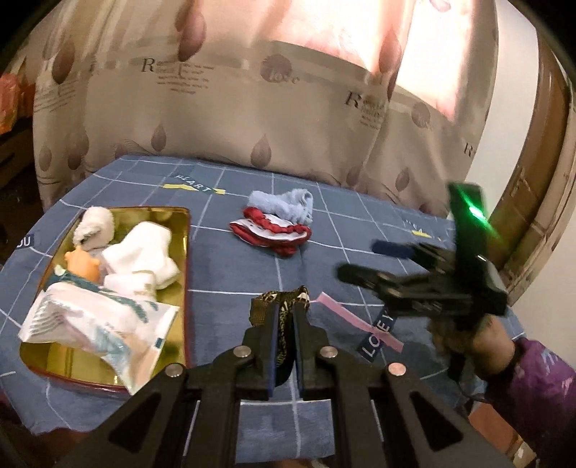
Depth check: which is nearer the camera, the surface at (131, 214) or the surface at (212, 200)? Answer: The surface at (131, 214).
Depth check: which is nearer the camera, the surface at (379, 165) or the surface at (415, 211)? Answer: The surface at (379, 165).
Depth check: which is nearer the camera, the surface at (123, 218) or the surface at (199, 322)? Answer: The surface at (199, 322).
Say whether the surface at (235, 141) is located less than 800 mm from the camera that shot this. Return a boolean. Answer: True
